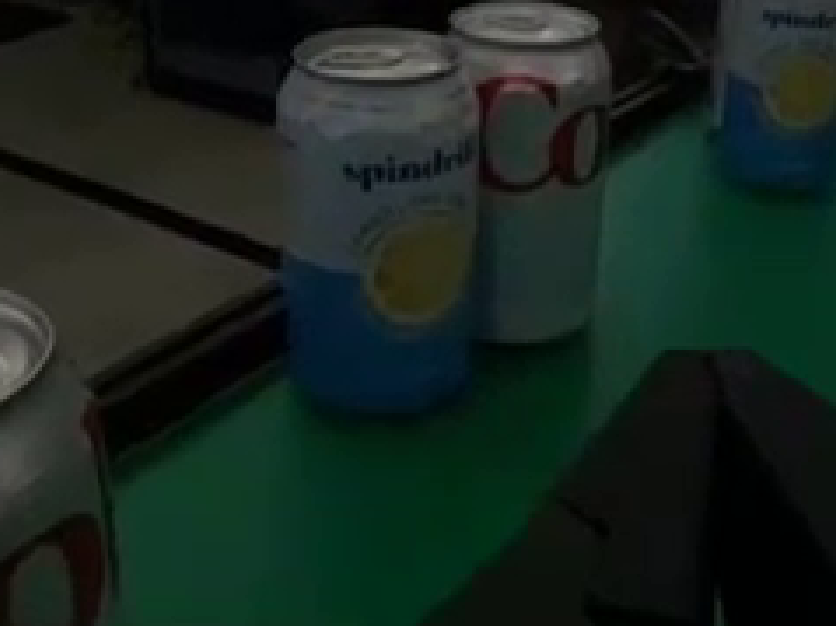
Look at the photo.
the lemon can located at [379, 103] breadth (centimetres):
5.9
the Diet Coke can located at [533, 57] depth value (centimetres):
38.9
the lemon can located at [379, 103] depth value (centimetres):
34.3
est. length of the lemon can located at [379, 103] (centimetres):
12.8
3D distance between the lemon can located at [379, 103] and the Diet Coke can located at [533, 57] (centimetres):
6.7
